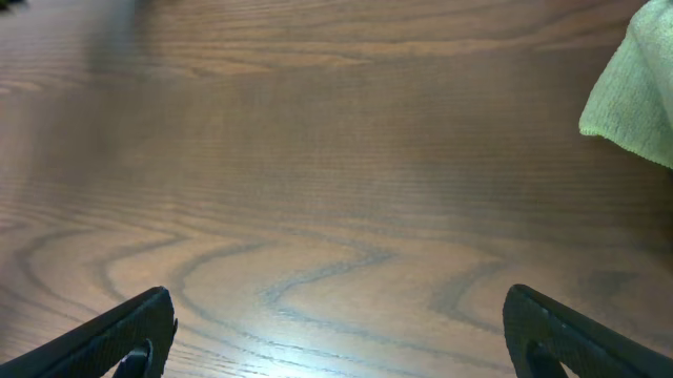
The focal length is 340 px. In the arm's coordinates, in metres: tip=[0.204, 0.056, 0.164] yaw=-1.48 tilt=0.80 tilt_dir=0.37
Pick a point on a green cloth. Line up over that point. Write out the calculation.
Green cloth: pixel (627, 113)
Where the gripper would land: (398, 307)
Gap right in the picture ≈ 0.170 m
Gap up in the picture ≈ 0.130 m
Picture right, in the arm's axes = (cos(yaw), sin(yaw)) = (cos(-1.48), sin(-1.48)) = (0.091, -0.996)
Picture up, in the arm's axes = (-sin(yaw), cos(yaw)) = (0.996, 0.091)
Move = gap right · picture right + gap up · picture up = 0.170 · (0.091, -0.996) + 0.130 · (0.996, 0.091) = (0.145, -0.157) m
Target = tip + move = (0.204, 0.056) + (0.145, -0.157) = (0.349, -0.101) m
Length of the move = √(0.145² + (-0.157)²) = 0.214 m
Already lined up (within 0.02 m)? 0.214 ≥ 0.02, so no
